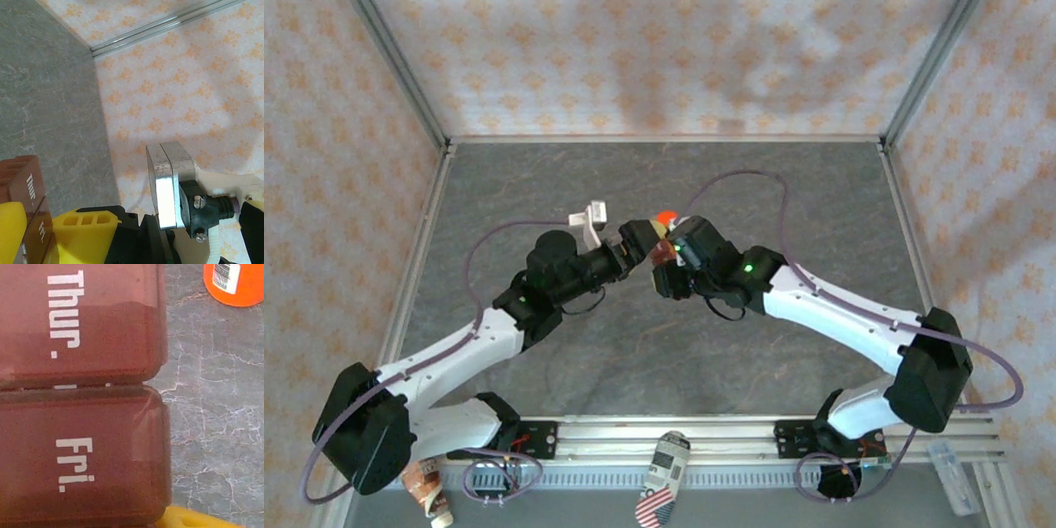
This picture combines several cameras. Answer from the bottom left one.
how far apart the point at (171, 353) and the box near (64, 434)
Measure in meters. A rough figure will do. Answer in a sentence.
The Euclidean distance from the point at (171, 353) to the box near (64, 434) measures 0.20 m.

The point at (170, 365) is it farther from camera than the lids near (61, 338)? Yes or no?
yes

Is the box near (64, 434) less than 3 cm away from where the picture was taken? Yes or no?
no

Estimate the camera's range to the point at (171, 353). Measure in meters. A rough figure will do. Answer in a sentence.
The camera is separated from the point at (171, 353) by 0.27 m.

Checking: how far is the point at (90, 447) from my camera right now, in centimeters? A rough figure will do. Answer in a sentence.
From the lens, the point at (90, 447) is about 7 cm away.

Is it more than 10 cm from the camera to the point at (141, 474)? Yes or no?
no

